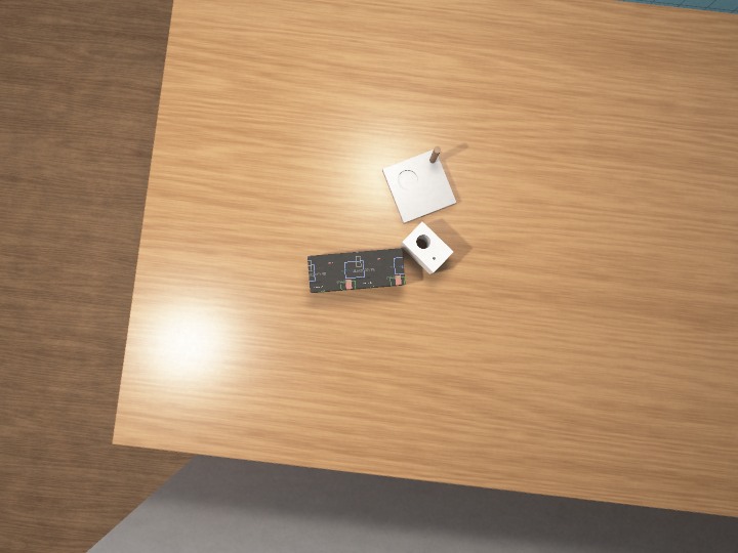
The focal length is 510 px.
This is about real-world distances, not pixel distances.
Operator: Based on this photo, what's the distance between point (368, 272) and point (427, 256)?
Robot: about 9.9 centimetres
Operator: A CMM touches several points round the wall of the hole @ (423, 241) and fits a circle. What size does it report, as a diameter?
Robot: about 2.3 centimetres
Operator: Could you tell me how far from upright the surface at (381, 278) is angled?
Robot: about 90°
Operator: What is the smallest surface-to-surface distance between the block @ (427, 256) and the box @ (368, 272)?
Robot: about 0.6 centimetres
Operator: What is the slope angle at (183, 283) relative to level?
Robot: about 0°
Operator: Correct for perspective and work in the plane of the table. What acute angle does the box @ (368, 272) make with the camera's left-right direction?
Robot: about 5°
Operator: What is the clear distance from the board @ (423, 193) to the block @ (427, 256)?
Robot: about 1.3 centimetres
